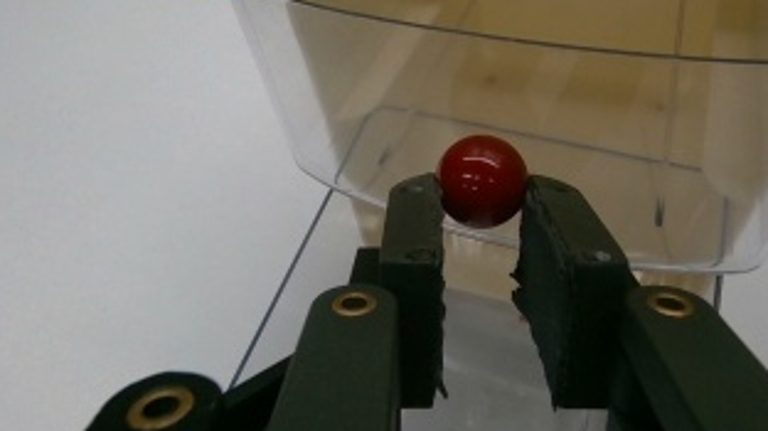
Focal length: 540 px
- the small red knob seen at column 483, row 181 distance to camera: 10 cm
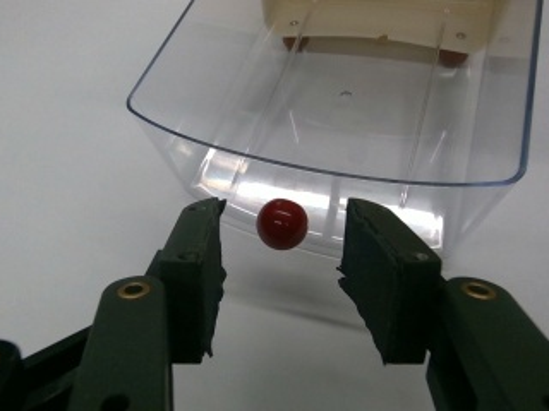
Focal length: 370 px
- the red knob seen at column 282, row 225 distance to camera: 12 cm
